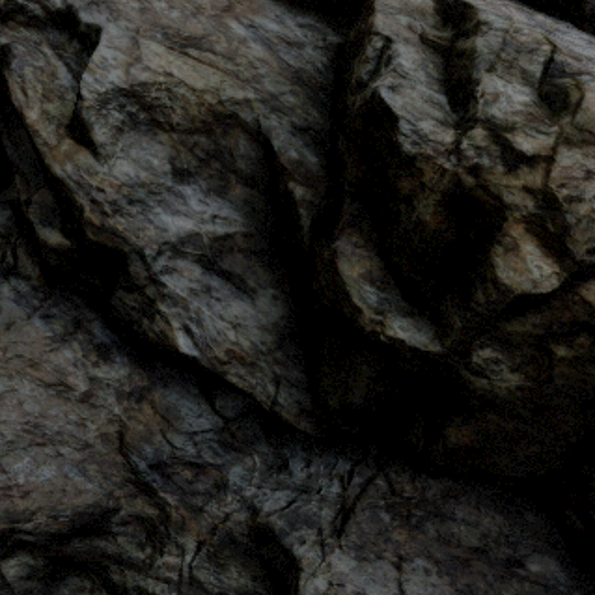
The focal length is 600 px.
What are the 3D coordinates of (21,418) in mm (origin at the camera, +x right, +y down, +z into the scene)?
(-2262, 997, 4758)

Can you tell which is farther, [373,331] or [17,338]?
[17,338]

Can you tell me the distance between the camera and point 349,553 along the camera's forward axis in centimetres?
441

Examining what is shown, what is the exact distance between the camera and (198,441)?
5009 mm

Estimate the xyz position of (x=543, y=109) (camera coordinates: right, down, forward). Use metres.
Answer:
(1.63, -1.24, 4.09)

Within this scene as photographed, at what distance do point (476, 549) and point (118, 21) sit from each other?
18.4 feet

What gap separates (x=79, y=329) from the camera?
17.5 ft

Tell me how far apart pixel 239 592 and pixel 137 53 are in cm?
472

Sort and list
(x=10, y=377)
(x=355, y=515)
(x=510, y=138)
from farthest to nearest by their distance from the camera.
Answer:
(x=10, y=377) → (x=355, y=515) → (x=510, y=138)

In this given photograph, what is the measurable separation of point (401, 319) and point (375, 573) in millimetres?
1907

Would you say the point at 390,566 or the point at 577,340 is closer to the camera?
the point at 577,340

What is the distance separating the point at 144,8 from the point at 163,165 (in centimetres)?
167

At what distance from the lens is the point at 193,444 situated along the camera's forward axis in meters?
4.99

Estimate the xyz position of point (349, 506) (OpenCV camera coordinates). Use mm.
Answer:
(400, 1647, 4637)

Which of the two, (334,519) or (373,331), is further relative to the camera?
(334,519)

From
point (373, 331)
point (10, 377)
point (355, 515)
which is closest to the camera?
point (373, 331)

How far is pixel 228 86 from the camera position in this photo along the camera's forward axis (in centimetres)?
561

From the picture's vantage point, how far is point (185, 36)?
5767 millimetres

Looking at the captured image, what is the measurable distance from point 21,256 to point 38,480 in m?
2.18

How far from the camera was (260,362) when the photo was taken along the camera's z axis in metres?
5.09

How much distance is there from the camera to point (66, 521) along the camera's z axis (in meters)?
4.55

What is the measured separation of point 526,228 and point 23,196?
14.6 ft

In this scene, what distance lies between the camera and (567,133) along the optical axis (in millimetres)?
3963
